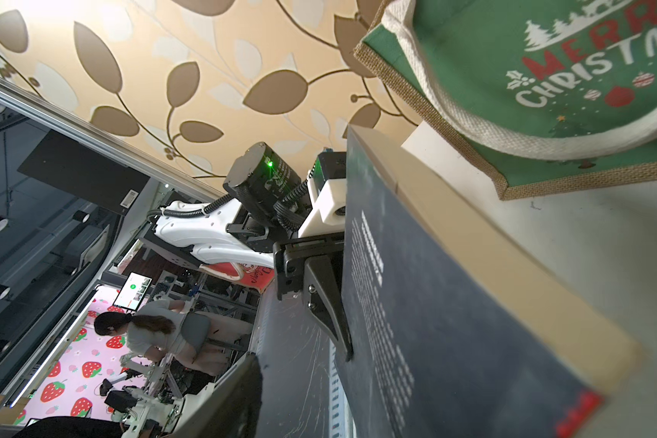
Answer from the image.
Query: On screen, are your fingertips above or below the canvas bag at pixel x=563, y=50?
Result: below
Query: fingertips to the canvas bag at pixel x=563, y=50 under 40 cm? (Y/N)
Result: Y
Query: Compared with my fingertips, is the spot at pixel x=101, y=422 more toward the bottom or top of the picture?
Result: bottom
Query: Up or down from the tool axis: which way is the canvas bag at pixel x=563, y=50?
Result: up
